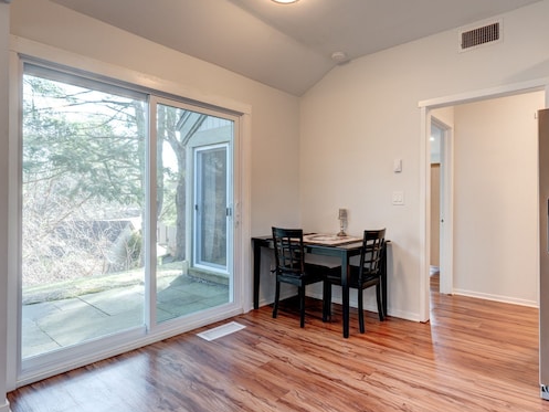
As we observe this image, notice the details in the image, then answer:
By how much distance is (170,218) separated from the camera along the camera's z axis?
319cm

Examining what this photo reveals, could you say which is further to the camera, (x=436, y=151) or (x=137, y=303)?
(x=436, y=151)

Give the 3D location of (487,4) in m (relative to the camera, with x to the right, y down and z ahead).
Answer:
(1.72, -1.62, 2.63)

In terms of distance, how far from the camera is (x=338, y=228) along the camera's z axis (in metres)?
4.00

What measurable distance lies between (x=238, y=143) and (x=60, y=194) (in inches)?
65.8

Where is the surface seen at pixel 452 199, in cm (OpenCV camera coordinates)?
(230, -8, 427)

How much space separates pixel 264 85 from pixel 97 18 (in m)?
1.72

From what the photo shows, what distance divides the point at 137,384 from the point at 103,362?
51 centimetres

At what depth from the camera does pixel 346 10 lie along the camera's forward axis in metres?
2.83

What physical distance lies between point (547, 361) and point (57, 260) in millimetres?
3265

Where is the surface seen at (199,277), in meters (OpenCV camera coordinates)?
(-0.73, 0.71, 3.50)

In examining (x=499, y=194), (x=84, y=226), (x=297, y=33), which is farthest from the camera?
(x=499, y=194)

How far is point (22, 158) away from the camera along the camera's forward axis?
241cm

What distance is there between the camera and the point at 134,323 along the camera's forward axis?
9.95 feet

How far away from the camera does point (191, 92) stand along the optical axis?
3.21 meters

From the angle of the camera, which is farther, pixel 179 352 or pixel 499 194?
pixel 499 194

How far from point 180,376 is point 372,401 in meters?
1.28

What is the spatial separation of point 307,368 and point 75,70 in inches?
105

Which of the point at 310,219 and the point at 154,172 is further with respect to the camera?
the point at 310,219

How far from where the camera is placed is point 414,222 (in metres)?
3.33

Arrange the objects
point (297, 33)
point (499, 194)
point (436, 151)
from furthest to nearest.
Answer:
point (436, 151) → point (499, 194) → point (297, 33)

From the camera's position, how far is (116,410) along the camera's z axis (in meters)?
2.06

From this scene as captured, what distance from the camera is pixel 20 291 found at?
239 centimetres
